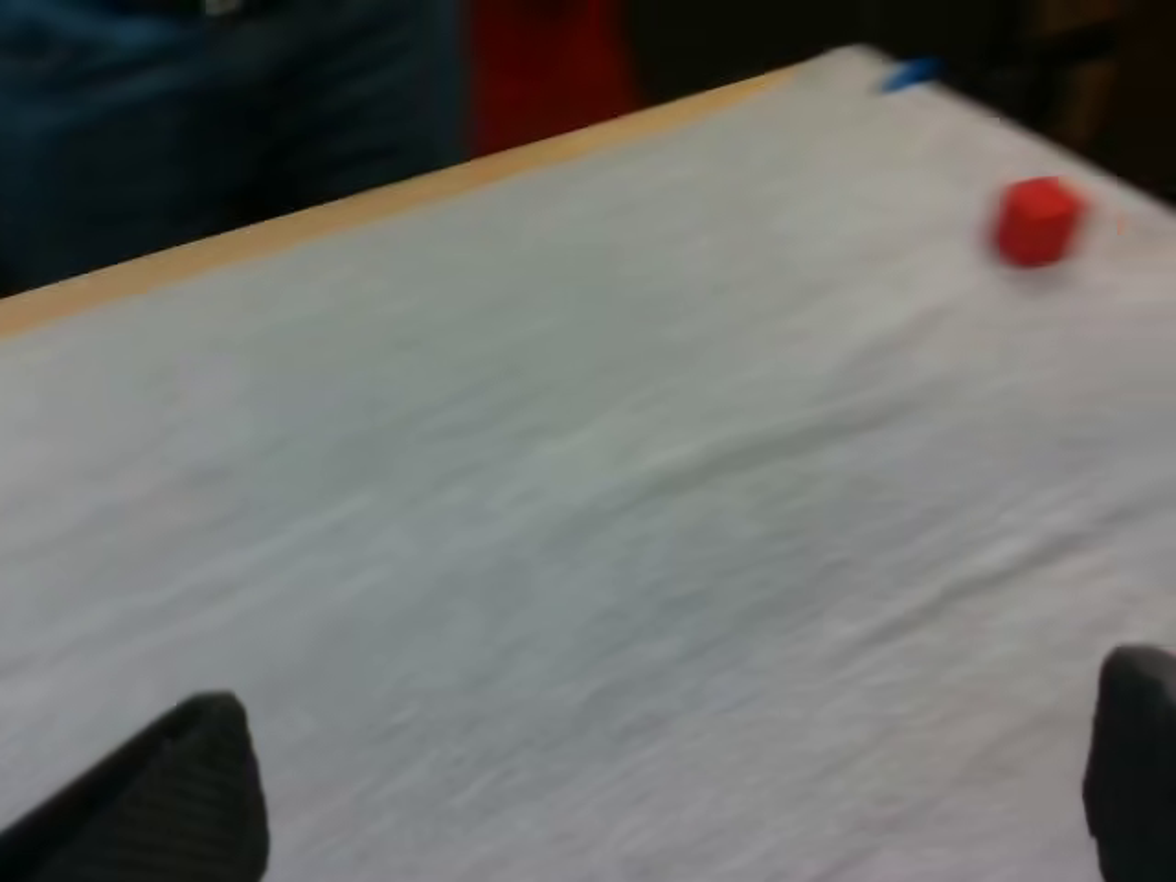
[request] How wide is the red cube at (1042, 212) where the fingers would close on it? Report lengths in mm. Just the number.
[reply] 49
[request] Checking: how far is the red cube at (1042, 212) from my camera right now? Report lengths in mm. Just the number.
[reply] 693
